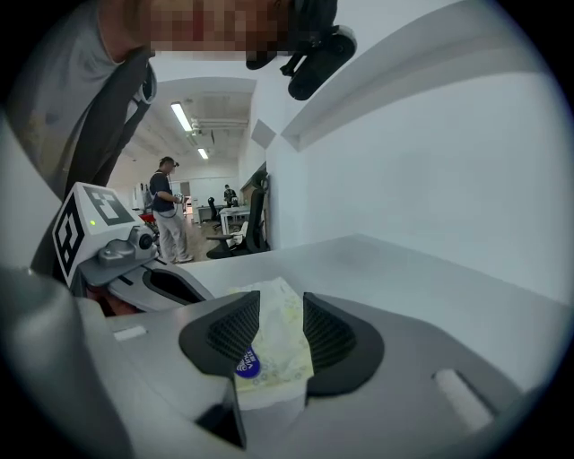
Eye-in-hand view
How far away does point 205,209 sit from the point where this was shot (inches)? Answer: Somewhere near 194.4 inches.
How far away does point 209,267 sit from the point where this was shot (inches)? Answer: Somewhere near 14.9 inches.
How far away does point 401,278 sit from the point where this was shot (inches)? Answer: Somewhere near 10.3 inches.
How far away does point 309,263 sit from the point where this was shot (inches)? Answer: Somewhere near 15.7 inches.
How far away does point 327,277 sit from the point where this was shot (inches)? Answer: Somewhere near 12.6 inches.
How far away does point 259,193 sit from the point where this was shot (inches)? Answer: Somewhere near 48.5 inches.
